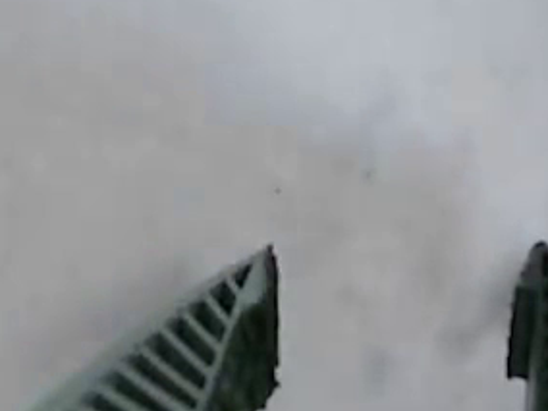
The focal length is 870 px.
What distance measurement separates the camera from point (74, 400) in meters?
0.095

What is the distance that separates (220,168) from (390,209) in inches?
1.11

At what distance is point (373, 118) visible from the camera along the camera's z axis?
0.138 meters

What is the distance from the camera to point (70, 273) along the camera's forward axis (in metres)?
0.144

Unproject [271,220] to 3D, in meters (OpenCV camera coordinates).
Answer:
(0.000, 0.002, 0.141)

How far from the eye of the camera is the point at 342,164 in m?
0.139

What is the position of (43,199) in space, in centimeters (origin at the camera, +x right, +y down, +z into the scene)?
(-3.7, -0.1, 14.3)

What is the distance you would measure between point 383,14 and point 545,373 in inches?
2.47

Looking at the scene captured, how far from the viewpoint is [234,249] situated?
142 millimetres

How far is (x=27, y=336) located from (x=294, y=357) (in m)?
0.043

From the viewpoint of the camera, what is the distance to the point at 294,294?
142mm

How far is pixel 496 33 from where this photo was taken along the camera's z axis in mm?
135

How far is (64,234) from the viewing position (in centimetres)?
14.4

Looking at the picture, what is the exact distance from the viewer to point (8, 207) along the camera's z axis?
0.144 m

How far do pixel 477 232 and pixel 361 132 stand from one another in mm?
25

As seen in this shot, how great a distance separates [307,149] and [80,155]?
0.120 ft

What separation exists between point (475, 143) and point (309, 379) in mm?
46

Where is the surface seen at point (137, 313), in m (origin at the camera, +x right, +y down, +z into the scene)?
(-0.022, 0.017, 0.144)
